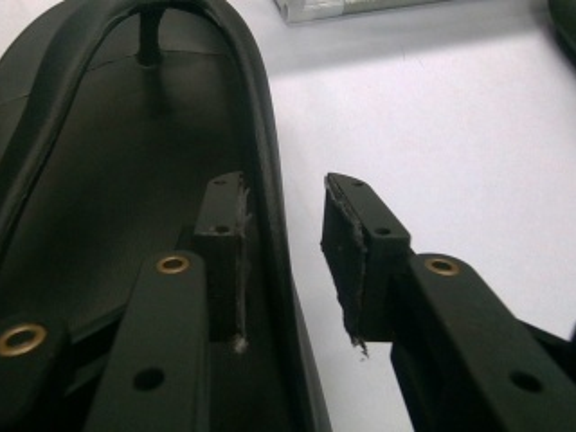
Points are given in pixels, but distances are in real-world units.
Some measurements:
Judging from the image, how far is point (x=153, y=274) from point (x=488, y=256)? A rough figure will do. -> 6 inches
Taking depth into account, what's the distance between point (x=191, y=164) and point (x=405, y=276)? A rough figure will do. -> 4 inches
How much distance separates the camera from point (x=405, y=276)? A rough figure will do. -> 3 inches
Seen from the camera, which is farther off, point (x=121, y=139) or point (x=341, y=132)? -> point (x=341, y=132)
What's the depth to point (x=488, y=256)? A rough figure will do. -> 7 inches
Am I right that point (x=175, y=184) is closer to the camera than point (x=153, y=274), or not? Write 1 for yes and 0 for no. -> 0
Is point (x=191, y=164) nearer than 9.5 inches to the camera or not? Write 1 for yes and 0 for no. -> 1
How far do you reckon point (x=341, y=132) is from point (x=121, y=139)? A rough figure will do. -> 4 inches
